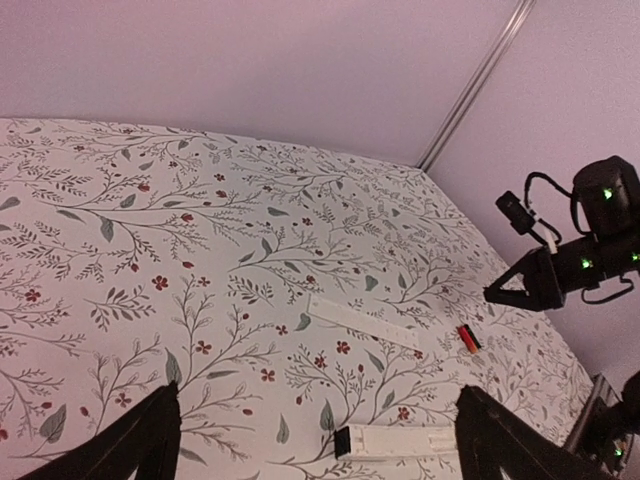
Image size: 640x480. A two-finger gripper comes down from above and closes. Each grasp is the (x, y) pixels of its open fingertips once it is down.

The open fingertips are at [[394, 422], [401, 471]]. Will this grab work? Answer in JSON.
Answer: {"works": true}

